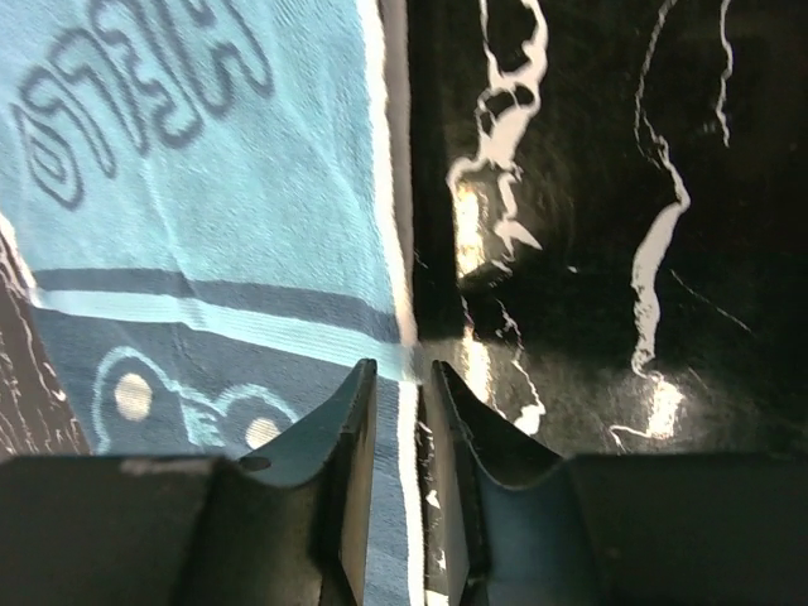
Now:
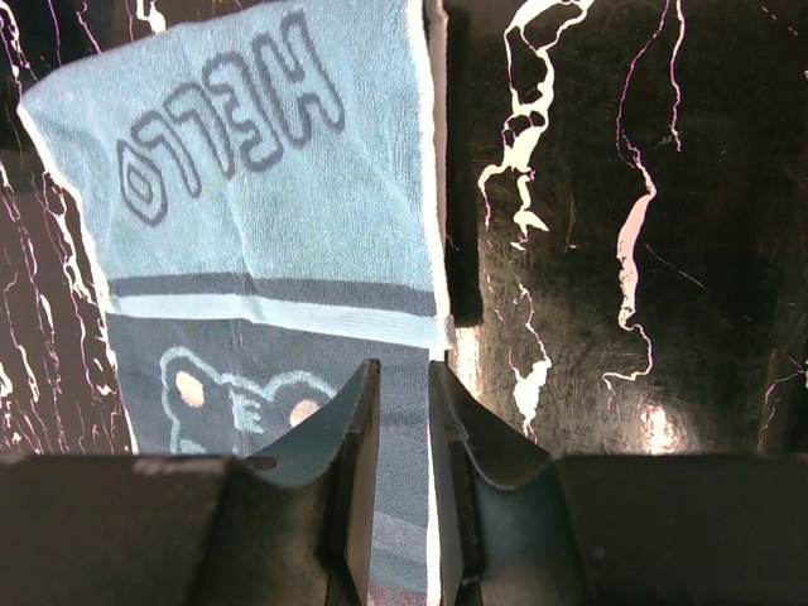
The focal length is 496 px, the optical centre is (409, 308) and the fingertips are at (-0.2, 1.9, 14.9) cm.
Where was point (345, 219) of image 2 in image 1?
[285, 212]
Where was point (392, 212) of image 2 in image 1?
[341, 206]
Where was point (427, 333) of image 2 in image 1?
[390, 362]
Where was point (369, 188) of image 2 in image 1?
[311, 173]
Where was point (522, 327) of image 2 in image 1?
[508, 365]
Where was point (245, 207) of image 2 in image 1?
[167, 192]
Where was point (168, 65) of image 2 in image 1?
[44, 3]
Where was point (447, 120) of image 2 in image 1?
[409, 81]
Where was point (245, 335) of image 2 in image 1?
[188, 341]
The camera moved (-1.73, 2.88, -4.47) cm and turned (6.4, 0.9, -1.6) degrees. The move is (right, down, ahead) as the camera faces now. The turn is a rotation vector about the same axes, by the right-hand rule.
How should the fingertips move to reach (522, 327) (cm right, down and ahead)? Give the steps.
Match in image 1: (508, 365)
Lens distortion: small
With the camera's turn undone = (508, 365) rotated by (-6.4, -0.9, 1.6) degrees = (499, 425)
Parallax in y = 425 − 327 = 98 px
Pixels from centre = 425 − 308 = 117 px
Depth = (focal length × move down − pixels from centre × move ahead) ÷ parallax = (496 × 2.88 − 117 × (-4.47)) ÷ 98 = (1428.48 − (-522.99)) ÷ 98 = 1951.47 ÷ 98 = 19.9 cm
Right of the camera = (x − centre x) × depth ÷ focal length = (522 − 409) × 19.9 ÷ 496 = 4.5 cm
Down from the camera = (y − centre y) × depth ÷ focal length = (327 − 308) × 19.9 ÷ 496 = 0.8 cm
Offset = (right, down, depth) − fingertips = (4.5, 0.8, 19.9) − (-0.2, 1.9, 14.9) = (4.7, -1.1, 5.0) cm
Would closing now pinch that exact spot? no
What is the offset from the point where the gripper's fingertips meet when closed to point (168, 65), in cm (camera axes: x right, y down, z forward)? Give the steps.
Match in image 1: (44, 3)
Lens distortion: small
With the camera's turn undone = (44, 3) rotated by (-6.4, -0.9, 1.6) degrees = (62, 62)
Parallax in x = 62 − 168 = -106 px
Pixels from centre = 62 − 409 = -347 px
Depth = (focal length × move right − pixels from centre × move ahead) ÷ parallax = (496 × (-1.73) − (-347) × (-4.47)) ÷ (-106) = (-858.08 − 1551.09) ÷ (-106) = -2409.17 ÷ (-106) = 22.7 cm
Right of the camera ≈ -11.2 cm
Down from the camera ≈ -11.3 cm
Offset = (right, down, depth) − fingertips = (-11.2, -11.3, 22.7) − (-0.2, 1.9, 14.9) = (-11.0, -13.2, 7.8) cm
Would closing now pinch that exact spot? no
